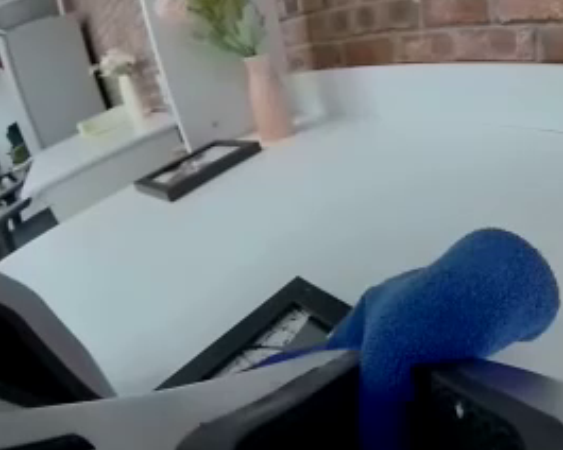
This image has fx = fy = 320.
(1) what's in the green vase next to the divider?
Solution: The vase is pink; it holds leafy stems.
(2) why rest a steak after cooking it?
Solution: So it keeps more of its juices.
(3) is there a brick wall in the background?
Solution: Yes, there's a brick wall behind the table.
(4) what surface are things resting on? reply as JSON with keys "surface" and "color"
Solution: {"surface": "table", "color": "white"}
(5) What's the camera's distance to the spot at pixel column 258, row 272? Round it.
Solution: ~23 cm
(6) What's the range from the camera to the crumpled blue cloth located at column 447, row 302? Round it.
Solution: ~9 cm
